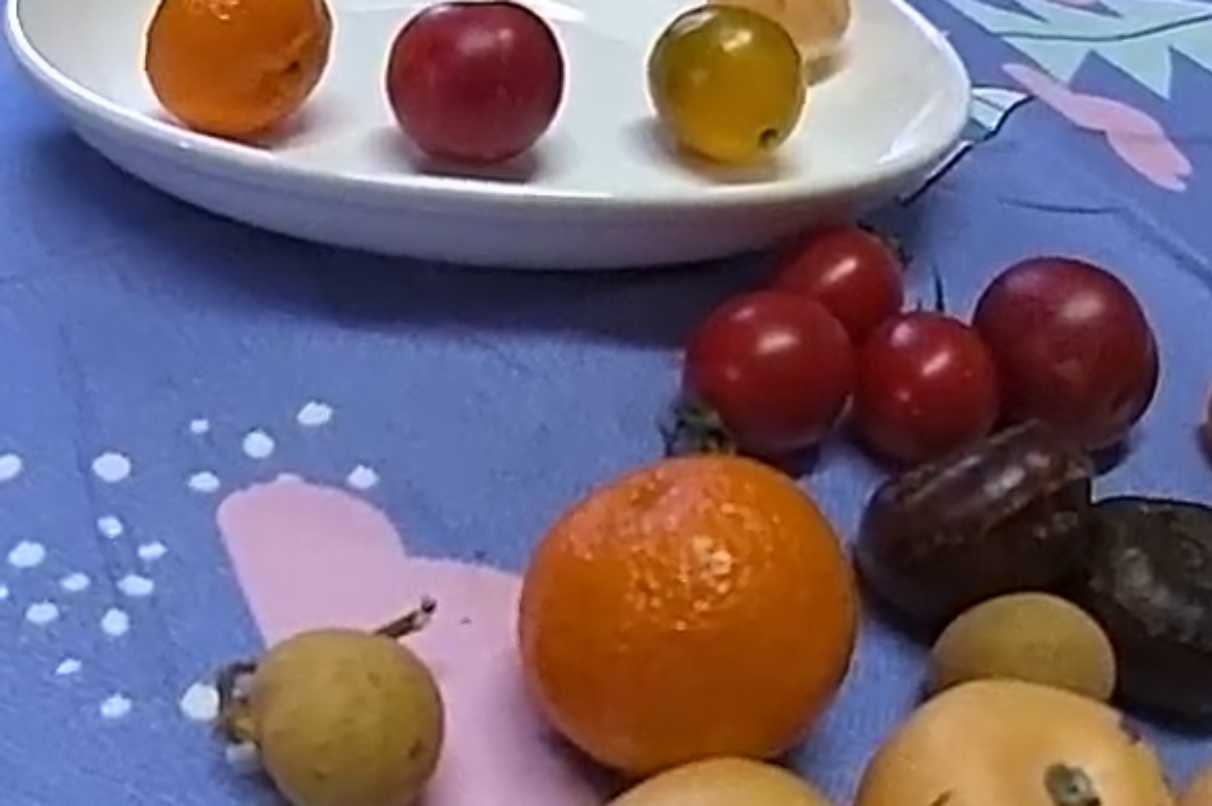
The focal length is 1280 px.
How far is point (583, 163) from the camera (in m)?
0.29
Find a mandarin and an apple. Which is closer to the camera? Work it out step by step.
Mandarin: pixel (687, 609), depth ≈ 15.8 cm
Apple: pixel (479, 73), depth ≈ 25.8 cm
Compare the depths: 15.8 < 25.8
Answer: mandarin
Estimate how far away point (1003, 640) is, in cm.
18.4
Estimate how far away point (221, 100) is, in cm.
26.0
